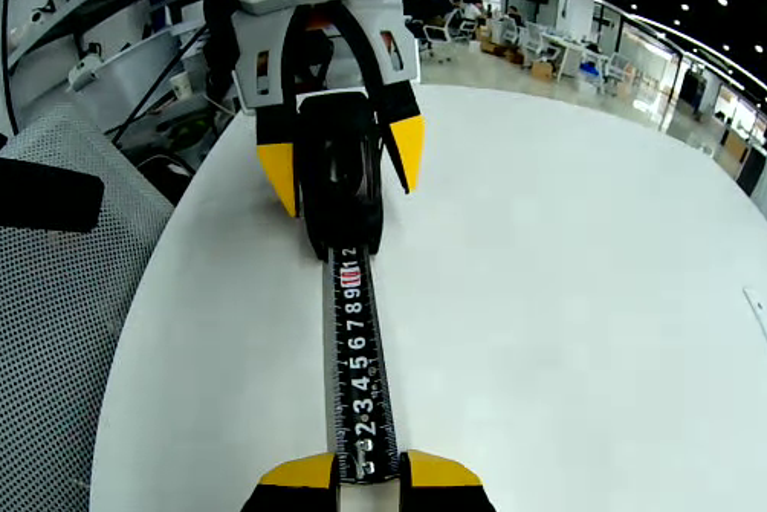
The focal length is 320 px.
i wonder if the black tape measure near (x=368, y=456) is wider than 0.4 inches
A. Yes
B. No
A.
